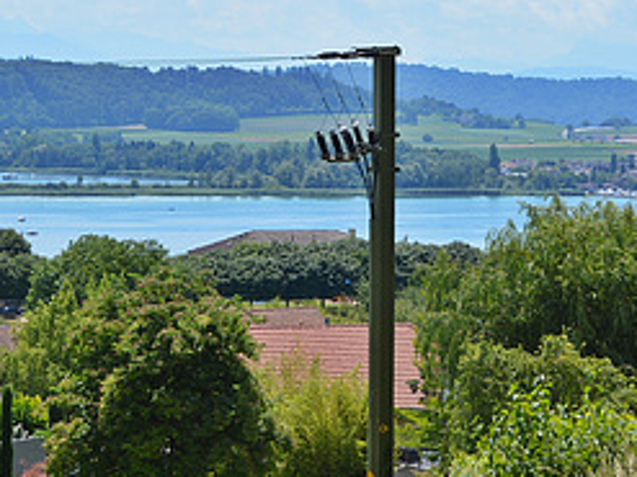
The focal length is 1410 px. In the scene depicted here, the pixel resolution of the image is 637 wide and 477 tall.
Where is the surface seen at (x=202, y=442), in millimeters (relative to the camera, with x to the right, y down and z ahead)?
(-2228, 3931, 27914)

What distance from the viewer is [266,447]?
94.8ft

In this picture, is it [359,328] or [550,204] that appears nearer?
[550,204]

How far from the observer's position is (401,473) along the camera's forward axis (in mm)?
38988

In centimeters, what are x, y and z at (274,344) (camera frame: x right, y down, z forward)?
(-156, 382, 5183)

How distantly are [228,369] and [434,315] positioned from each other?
5.52 metres

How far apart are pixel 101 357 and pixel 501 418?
18.1 m

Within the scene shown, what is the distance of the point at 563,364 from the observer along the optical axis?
73.6 ft

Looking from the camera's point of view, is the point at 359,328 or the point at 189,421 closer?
the point at 189,421

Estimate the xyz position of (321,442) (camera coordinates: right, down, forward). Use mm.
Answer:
(102, 5793, 40864)

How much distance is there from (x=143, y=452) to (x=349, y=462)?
1450 cm

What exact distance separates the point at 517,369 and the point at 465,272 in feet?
23.4

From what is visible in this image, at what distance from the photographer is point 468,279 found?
29.1 m

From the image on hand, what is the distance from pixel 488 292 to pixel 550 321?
1422 mm

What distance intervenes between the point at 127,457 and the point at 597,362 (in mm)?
9962

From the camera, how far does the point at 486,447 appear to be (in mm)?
11220

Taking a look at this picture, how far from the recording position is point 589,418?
34.9 ft

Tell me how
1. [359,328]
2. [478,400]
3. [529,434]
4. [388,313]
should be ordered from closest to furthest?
1. [529,434]
2. [388,313]
3. [478,400]
4. [359,328]

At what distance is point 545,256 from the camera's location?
91.1 feet

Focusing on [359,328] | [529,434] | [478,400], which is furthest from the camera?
[359,328]

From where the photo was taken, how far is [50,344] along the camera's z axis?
63.3m

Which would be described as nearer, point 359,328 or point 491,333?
point 491,333

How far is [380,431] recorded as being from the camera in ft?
65.0
